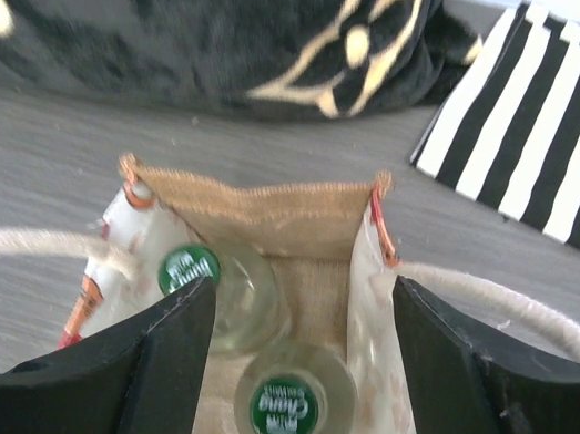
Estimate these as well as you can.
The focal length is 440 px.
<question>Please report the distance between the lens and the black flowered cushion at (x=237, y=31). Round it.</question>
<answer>27cm</answer>
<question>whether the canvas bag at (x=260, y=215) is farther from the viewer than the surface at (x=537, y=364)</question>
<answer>yes</answer>
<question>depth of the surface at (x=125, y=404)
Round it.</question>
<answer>8cm</answer>
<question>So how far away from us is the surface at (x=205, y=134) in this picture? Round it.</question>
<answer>40cm</answer>
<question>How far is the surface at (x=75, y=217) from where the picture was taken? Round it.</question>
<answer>39cm</answer>
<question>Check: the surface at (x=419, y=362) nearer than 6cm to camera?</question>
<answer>no</answer>
